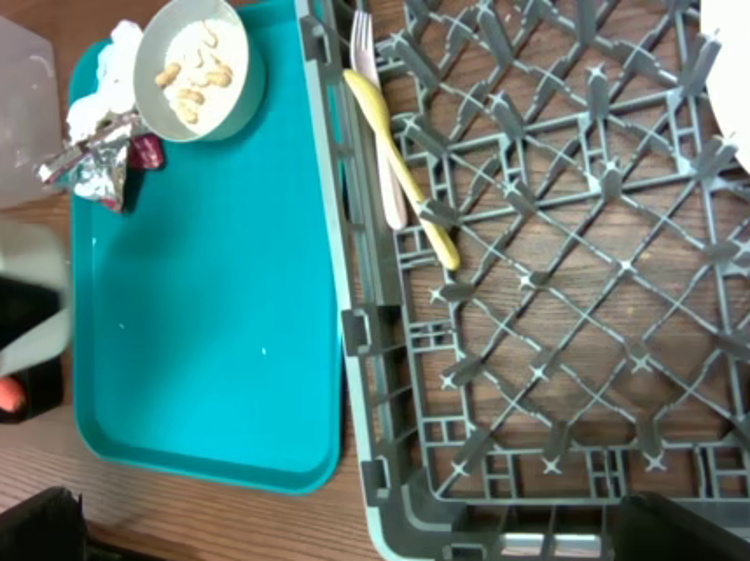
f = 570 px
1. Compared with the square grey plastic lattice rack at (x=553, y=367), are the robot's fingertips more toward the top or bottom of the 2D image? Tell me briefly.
The robot's fingertips are nearer the bottom of the 2D image than the square grey plastic lattice rack at (x=553, y=367).
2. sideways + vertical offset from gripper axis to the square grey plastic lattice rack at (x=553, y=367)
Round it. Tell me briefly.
Move 14 cm to the right and 13 cm down.
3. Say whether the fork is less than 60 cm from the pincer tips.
Yes
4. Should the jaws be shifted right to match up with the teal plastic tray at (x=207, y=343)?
No
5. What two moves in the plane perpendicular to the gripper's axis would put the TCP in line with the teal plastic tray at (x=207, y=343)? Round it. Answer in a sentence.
It's 13 cm to the left and 17 cm down in the gripper's frame.
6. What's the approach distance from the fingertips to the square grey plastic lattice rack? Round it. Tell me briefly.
27 cm more.
